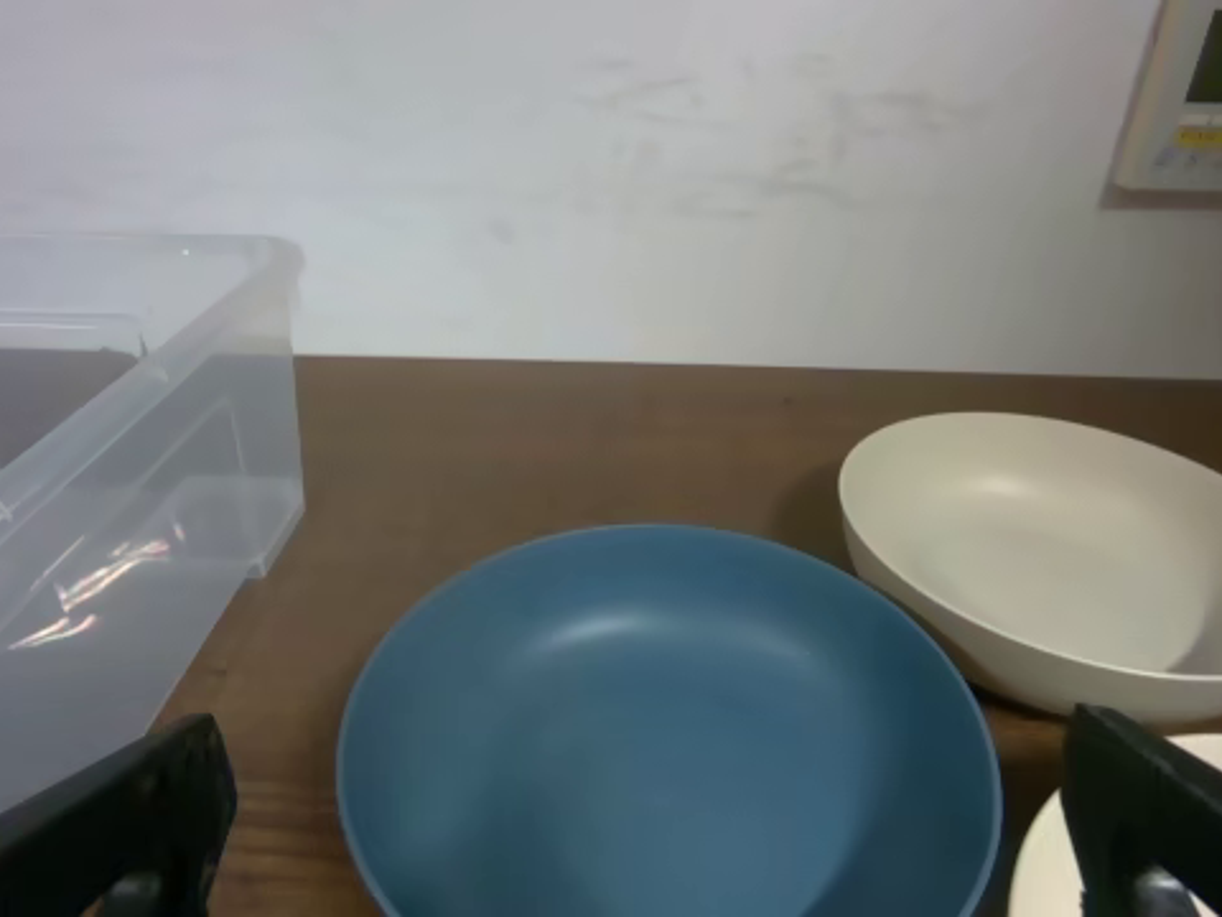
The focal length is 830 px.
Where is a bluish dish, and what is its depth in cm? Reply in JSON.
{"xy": [665, 734], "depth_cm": 31.4}
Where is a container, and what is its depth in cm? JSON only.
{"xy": [59, 457], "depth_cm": 22.6}
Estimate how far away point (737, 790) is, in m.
0.29
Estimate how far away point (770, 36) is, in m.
0.53
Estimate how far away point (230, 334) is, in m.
0.33
